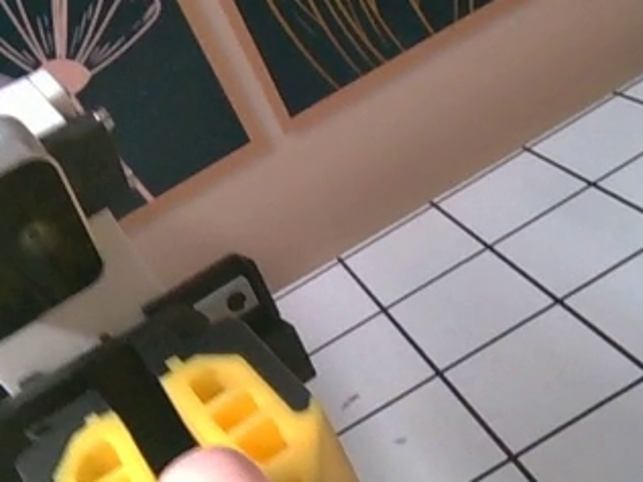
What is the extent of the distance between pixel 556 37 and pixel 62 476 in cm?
75.4

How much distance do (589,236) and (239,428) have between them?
1.668 ft

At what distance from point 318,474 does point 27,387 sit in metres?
0.09

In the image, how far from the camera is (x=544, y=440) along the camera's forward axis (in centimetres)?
48.9

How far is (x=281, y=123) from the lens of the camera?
0.76m

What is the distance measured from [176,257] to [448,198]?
262mm

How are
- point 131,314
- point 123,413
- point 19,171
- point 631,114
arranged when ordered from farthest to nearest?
1. point 631,114
2. point 131,314
3. point 123,413
4. point 19,171

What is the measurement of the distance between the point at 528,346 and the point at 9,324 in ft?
1.43

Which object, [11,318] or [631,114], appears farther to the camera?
[631,114]

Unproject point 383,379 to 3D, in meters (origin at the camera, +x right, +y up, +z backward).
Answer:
(0.046, -0.103, -0.591)

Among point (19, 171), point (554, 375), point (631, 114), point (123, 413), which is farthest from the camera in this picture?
point (631, 114)

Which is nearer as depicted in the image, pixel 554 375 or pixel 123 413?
pixel 123 413

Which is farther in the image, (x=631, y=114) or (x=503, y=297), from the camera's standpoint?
(x=631, y=114)

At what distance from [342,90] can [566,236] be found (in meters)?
0.26

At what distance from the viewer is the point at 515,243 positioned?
658mm

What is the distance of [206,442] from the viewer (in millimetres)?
172

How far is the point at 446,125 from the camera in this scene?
815mm

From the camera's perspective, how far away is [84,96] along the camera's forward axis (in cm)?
69.4

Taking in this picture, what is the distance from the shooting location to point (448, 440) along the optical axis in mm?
517

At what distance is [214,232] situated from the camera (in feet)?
2.55

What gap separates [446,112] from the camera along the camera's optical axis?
0.81 metres

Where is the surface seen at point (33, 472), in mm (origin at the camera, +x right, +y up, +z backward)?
(-65, -52, -174)

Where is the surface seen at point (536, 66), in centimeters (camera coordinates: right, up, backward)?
(21.0, 16.9, -82.5)
